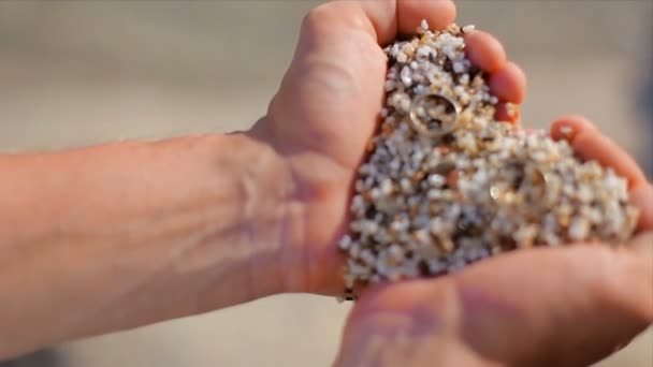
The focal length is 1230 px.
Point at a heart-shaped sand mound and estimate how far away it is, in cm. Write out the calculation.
Pixel: (464, 175)
Edges: (369, 149), (636, 222)
Span in the image = √((636 − 369)² + (222 − 149)²) = 277 px
Physical span ≈ 11.0 cm
Depth = focal length × physical span / span in the image = 1230 × 11.0 / 277 = 48.8 cm
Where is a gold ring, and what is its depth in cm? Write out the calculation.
Pixel: (438, 119)
Edges: (409, 114), (456, 118)
Span in the image = √((456 − 409)² + (118 − 114)²) = 47 px
Physical span ≈ 2.0 cm
Depth = focal length × physical span / span in the image = 1230 × 2.0 / 47 = 52.3 cm
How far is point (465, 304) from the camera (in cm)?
45.8
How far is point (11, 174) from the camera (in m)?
0.526
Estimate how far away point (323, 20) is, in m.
0.534
